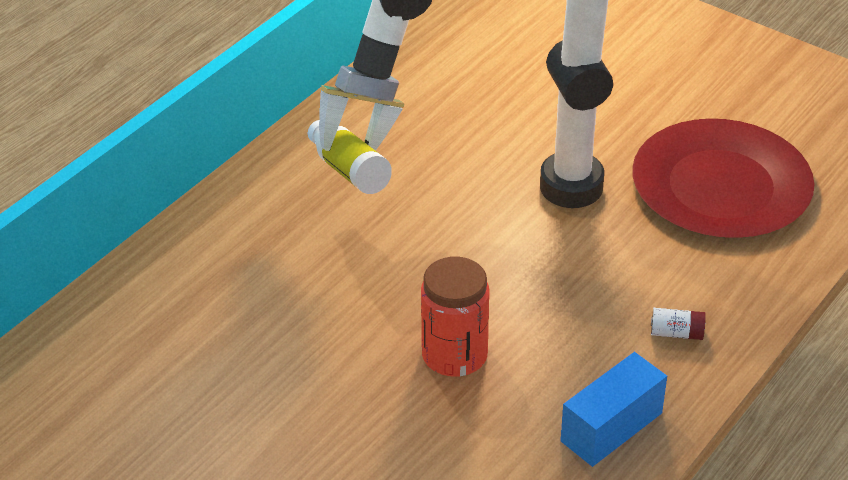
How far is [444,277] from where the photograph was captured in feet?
5.927

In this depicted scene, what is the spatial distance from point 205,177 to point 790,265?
76.3 centimetres

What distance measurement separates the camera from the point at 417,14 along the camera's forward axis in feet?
6.195

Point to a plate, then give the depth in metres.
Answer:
(723, 178), 2.111 metres

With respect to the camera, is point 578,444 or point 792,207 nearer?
point 578,444

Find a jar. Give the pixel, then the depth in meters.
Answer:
(455, 316), 1.794 meters

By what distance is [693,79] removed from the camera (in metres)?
2.270

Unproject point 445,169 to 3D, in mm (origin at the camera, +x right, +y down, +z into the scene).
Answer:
(28, -93, 2136)

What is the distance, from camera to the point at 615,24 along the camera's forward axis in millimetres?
2367

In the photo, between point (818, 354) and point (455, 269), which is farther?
point (818, 354)

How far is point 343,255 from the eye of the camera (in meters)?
2.020

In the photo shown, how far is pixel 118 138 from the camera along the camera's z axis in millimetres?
1958

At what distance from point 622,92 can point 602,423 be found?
0.660 m

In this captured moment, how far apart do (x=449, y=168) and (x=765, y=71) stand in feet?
1.618

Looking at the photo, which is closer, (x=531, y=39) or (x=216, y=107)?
(x=216, y=107)

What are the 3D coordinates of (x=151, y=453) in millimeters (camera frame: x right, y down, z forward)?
(-303, 237, 1794)

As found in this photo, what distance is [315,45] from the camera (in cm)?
221.2

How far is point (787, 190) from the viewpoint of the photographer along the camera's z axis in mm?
2084

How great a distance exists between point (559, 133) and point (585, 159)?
0.164 ft
